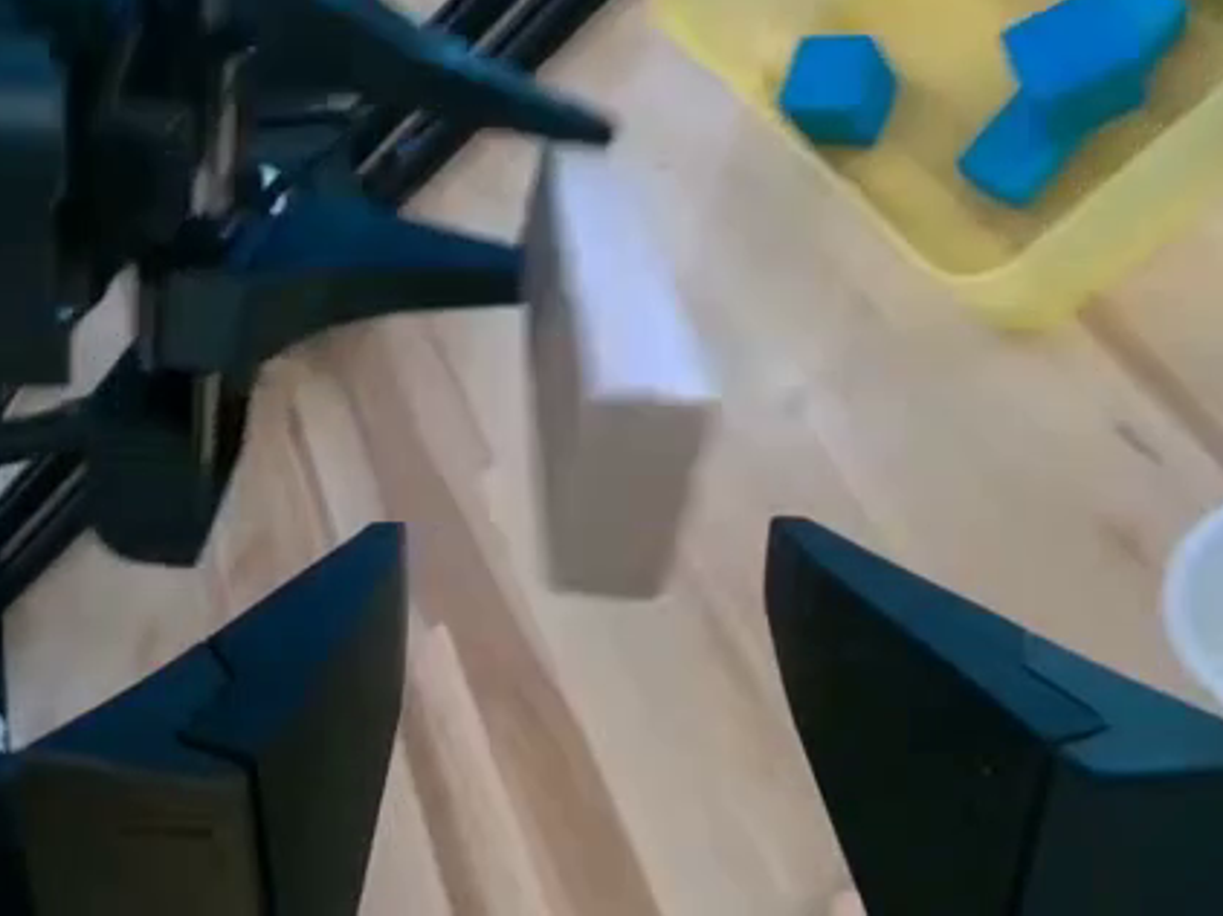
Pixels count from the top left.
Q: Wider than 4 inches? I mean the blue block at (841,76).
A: nope
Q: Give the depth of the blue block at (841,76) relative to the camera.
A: Around 13.3 inches.
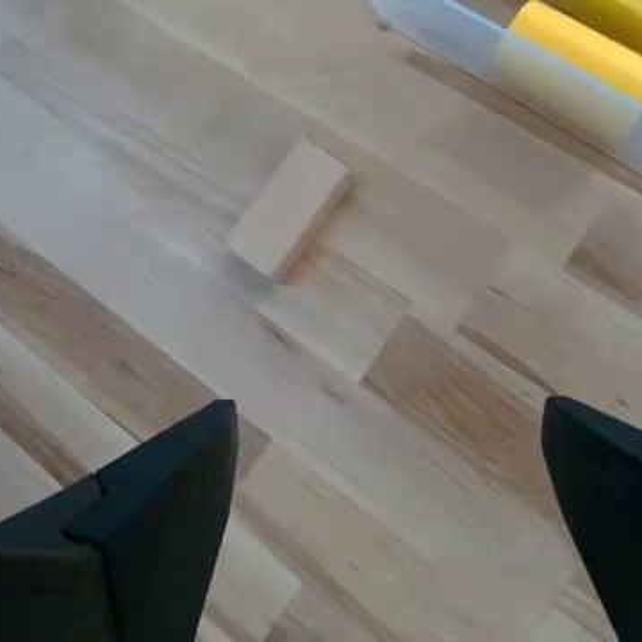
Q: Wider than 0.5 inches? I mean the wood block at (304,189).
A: yep
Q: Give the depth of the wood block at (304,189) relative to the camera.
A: Around 10.3 inches.
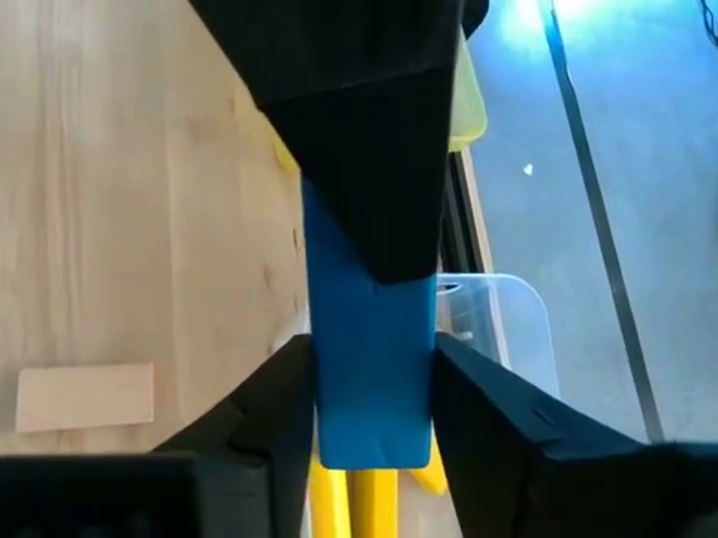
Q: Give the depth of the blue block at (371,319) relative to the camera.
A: Around 3.6 inches.
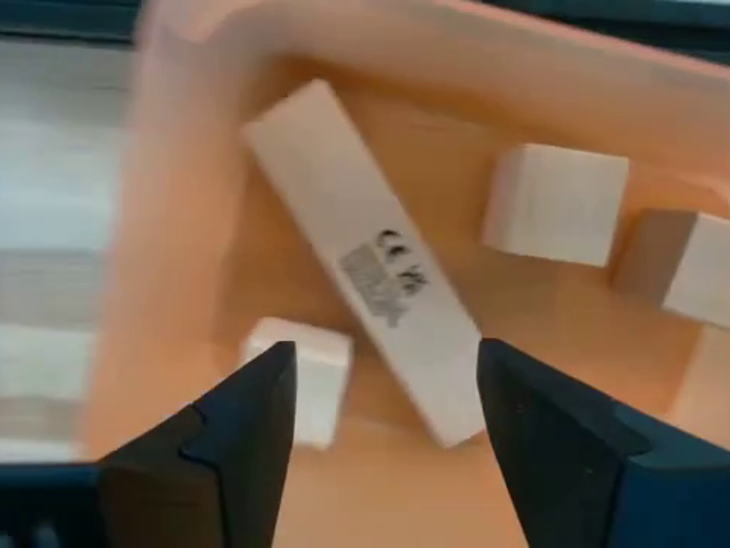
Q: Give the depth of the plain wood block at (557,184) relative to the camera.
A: Around 5.7 inches.
